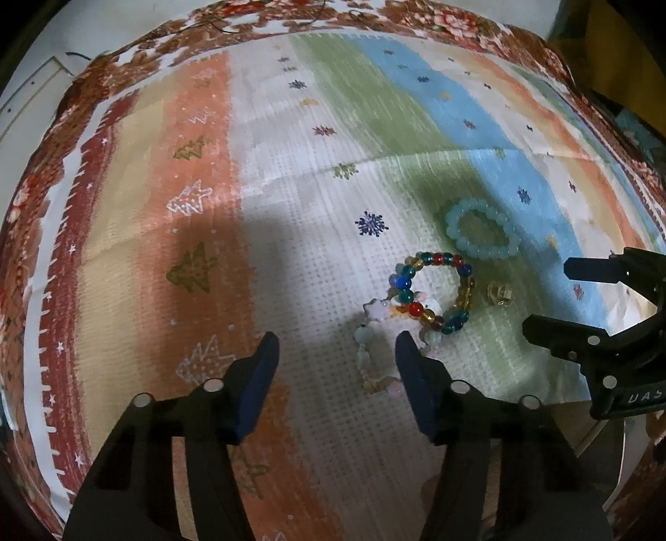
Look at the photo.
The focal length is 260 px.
pixel (x=391, y=298) camera distance	16.0 centimetres
farther item, pixel (x=164, y=351) vs pixel (x=351, y=170)	Pixel (x=351, y=170)
proximity winner pixel (x=240, y=70) vs pixel (x=317, y=338)	Pixel (x=317, y=338)
pixel (x=534, y=311) depth	16.5 centimetres
viewer distance to pixel (x=390, y=387)	13.9 centimetres
